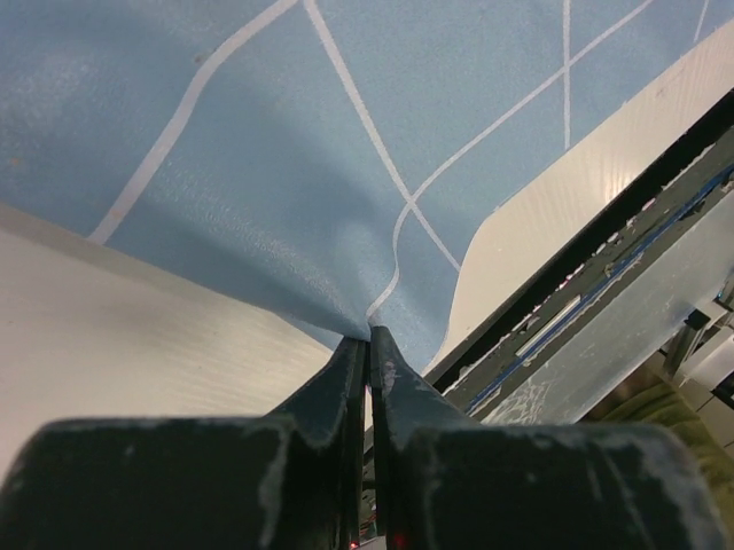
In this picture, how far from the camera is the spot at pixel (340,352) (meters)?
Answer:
~0.115 meters
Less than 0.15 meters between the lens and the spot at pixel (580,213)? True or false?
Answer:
False
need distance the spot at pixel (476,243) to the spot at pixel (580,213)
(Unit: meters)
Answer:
~0.090 meters
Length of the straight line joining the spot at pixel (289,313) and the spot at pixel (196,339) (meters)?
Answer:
~0.034 meters
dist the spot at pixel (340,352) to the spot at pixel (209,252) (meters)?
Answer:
~0.054 meters
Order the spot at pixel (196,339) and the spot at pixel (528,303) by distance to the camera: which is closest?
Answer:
The spot at pixel (196,339)
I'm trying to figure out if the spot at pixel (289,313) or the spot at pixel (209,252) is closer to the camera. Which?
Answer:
The spot at pixel (209,252)
